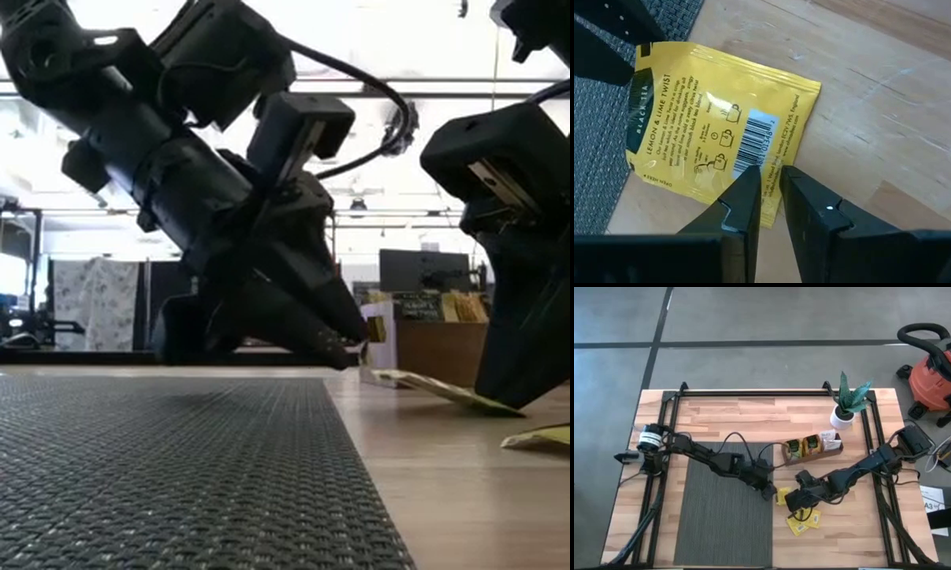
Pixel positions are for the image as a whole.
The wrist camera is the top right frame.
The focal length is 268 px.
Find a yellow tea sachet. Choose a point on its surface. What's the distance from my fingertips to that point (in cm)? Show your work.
Where the fingertips would meet: at (777, 181), depth ≈ 10.9 cm
Yellow tea sachet: at (709, 119), depth ≈ 11.1 cm
Ahead = object depth − fingertip depth = 11.1 − 10.9 = 0.2 cm
Right of the fingertips ≈ -2.8 cm
Down from the fingertips ≈ -2.5 cm
Straight-line distance = √(ahead² + right² + down²) = √(0.2² + (-2.8)² + (-2.5)²) = 3.8 cm
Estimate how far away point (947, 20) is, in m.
0.084
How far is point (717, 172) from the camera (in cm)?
11.4
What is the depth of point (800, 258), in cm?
8.6
